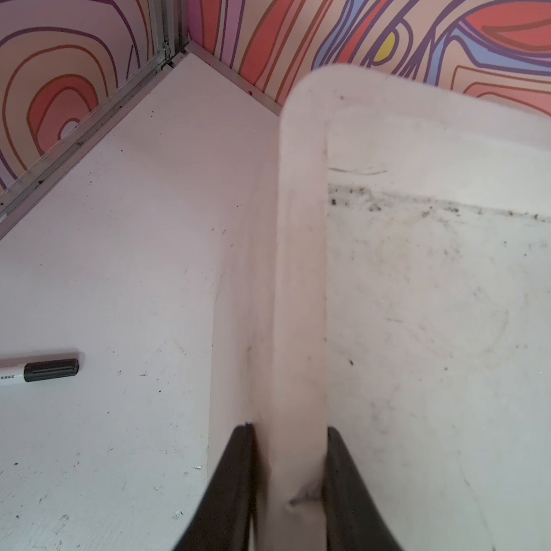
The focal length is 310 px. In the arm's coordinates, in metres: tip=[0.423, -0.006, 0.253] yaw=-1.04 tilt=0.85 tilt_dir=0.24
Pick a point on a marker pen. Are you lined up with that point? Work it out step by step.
Marker pen: pixel (62, 368)
Where the gripper would land if lowered vertically: (283, 444)
Gap right in the picture ≈ -0.134 m
Gap up in the picture ≈ 0.030 m
Picture right, in the arm's axes = (cos(yaw), sin(yaw)) = (cos(-1.04), sin(-1.04)) = (0.506, -0.862)
Picture up, in the arm's axes = (-sin(yaw), cos(yaw)) = (0.862, 0.506)
Move = gap right · picture right + gap up · picture up = -0.134 · (0.506, -0.862) + 0.030 · (0.862, 0.506) = (-0.042, 0.131) m
Goal = tip + move = (0.423, -0.006) + (-0.042, 0.131) = (0.381, 0.125) m
Distance to move = √((-0.042)² + 0.131²) = 0.138 m
Lined up (within 0.02 m)? 0.138 ≥ 0.02, so no
